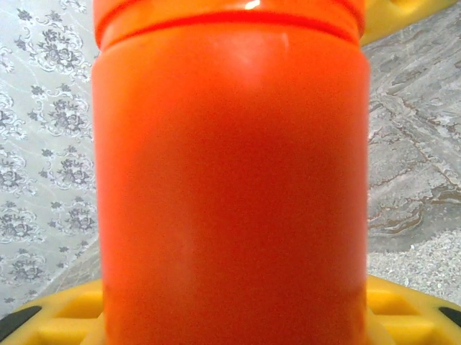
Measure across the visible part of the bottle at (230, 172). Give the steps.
Physical span: about 5.2 cm
Opposite edges: (96, 172), (366, 172)
Span in pixels = 366 - 96 = 270 px
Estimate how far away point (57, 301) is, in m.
0.065
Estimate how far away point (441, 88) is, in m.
0.309
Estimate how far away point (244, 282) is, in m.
0.047
